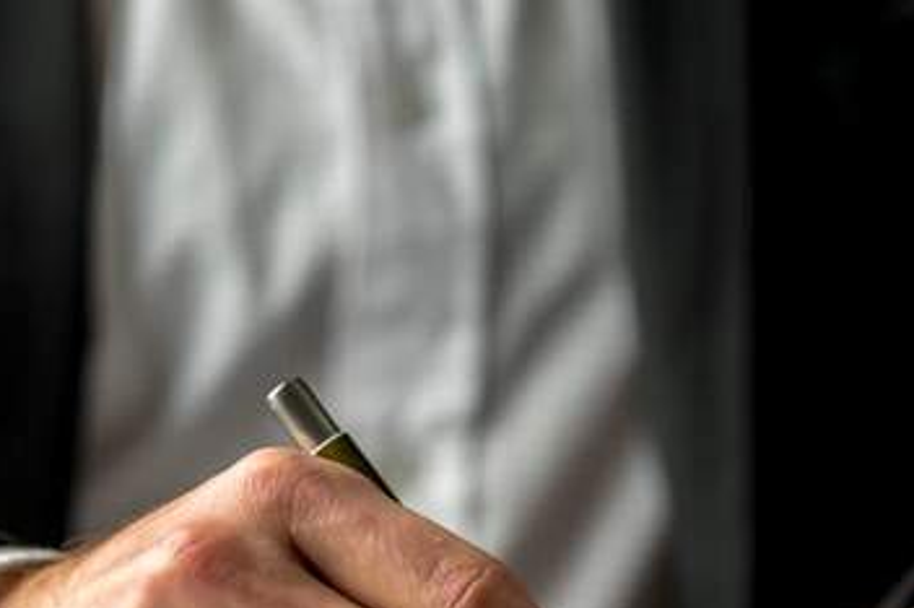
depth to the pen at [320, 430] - 68 cm
